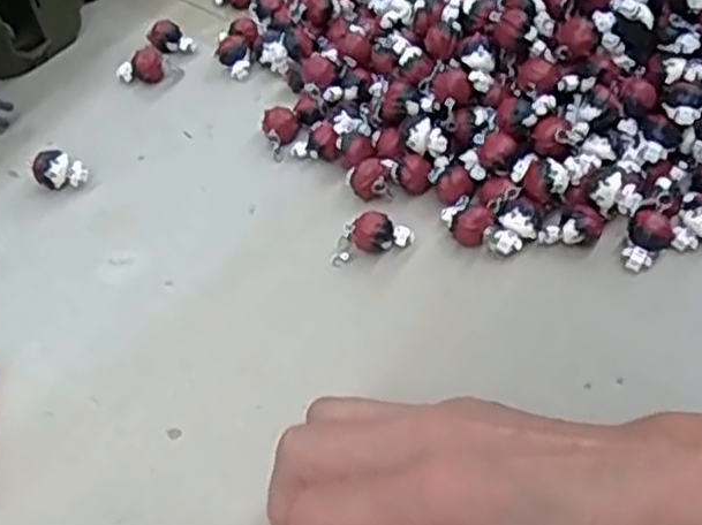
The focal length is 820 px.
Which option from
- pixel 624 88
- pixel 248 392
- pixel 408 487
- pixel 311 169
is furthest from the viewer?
pixel 311 169

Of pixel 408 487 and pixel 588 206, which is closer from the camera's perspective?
pixel 408 487

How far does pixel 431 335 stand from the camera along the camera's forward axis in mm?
366

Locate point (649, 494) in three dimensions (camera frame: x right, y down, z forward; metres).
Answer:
(0.093, 0.072, 0.251)

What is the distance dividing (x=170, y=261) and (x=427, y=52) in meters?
0.17

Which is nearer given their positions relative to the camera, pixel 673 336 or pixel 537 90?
pixel 673 336

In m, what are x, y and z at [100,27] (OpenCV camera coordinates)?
(-0.168, -0.158, 0.557)

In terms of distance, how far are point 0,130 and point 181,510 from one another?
0.28m

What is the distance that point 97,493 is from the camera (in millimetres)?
329

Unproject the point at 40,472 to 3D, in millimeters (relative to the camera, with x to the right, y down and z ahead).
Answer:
(-129, 88, 342)

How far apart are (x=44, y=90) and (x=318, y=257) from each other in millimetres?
230

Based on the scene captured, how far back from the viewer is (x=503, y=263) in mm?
388

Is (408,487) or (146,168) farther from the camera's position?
(146,168)

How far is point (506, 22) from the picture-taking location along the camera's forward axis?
0.40 meters

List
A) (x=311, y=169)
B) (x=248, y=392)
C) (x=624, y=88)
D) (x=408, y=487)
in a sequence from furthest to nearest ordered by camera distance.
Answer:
(x=311, y=169) > (x=624, y=88) > (x=248, y=392) > (x=408, y=487)

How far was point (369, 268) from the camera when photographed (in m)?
0.40

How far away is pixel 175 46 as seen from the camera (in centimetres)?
52.4

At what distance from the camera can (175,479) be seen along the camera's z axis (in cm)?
33.0

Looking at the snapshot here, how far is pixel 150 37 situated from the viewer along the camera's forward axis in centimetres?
52.1

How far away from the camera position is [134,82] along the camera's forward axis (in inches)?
20.12

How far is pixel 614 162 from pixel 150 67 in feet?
0.93

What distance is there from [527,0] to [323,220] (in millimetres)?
148

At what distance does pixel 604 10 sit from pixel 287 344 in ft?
0.74
